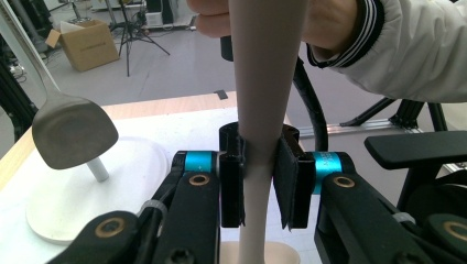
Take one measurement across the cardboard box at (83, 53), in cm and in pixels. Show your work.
Real span ≈ 34.5 cm
Endpoints: (76, 31), (89, 68)
Apparent span = √((89 - 76)² + (68 - 31)²) = 39 px
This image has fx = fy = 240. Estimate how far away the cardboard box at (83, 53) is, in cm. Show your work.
Depth = focal length × real span / apparent span = 240 × 34.5 / 39 = 212.3 cm
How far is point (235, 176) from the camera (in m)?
0.08
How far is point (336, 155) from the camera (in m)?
0.08
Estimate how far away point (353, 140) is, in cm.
139.0
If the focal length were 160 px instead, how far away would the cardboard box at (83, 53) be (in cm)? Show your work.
Depth = focal length × real span / apparent span = 160 × 34.5 / 39 = 141.5 cm
